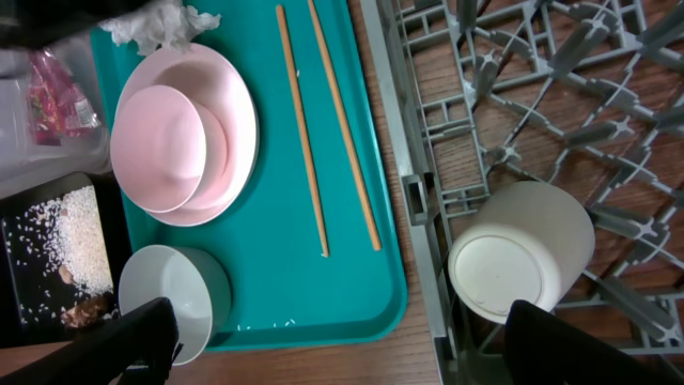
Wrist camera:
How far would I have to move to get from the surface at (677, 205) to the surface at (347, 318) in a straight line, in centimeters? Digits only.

25.9

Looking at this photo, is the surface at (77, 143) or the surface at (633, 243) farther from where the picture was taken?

surface at (77, 143)

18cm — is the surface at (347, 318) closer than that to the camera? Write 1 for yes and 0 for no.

0

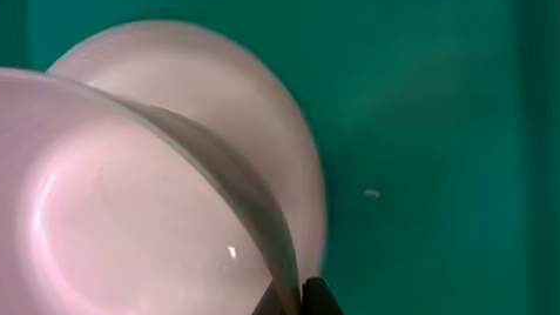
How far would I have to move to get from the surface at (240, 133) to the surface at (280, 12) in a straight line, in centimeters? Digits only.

6.5

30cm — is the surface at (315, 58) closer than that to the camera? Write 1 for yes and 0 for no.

1

